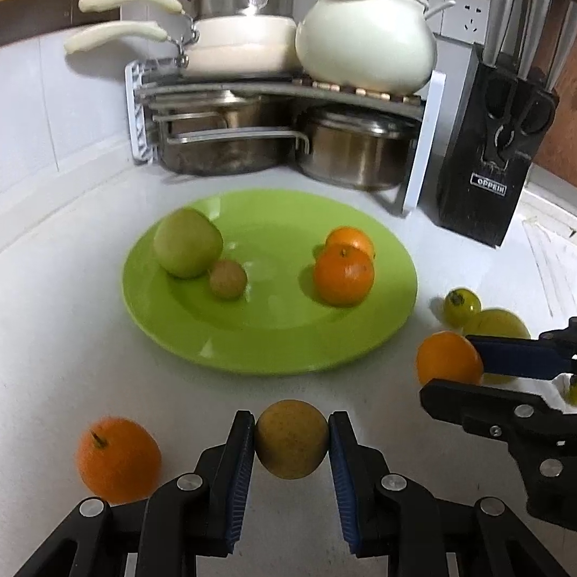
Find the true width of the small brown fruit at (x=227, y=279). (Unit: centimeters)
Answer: 2.5 centimeters
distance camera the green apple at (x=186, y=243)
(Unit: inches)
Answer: 8.2 inches
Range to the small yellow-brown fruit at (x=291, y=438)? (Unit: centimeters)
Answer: 10.6 centimeters
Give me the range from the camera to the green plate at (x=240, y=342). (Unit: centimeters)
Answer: 18.8 centimeters
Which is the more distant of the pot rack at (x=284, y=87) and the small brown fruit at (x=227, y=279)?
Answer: the pot rack
